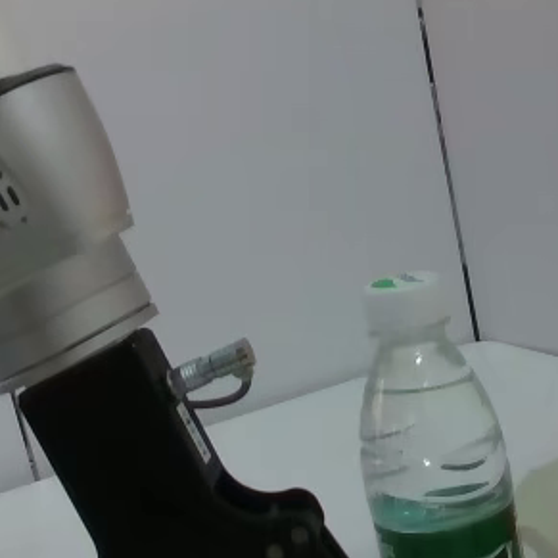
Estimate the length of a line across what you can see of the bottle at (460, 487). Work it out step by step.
True span ≈ 5.8 cm
Opposite edges: (369, 504), (510, 478)
Span in pixels = √((510 − 369)² + (504 − 478)²) = 143 px
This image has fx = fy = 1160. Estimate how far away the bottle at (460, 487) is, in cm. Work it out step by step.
Depth = focal length × true span / span in pixels = 1160 × 5.8 / 143 = 47.0 cm
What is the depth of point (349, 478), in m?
0.77
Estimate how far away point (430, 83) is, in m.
0.98
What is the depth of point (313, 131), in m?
0.95
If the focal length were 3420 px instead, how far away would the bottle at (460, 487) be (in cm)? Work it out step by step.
Depth = focal length × true span / span in pixels = 3420 × 5.8 / 143 = 138.7 cm
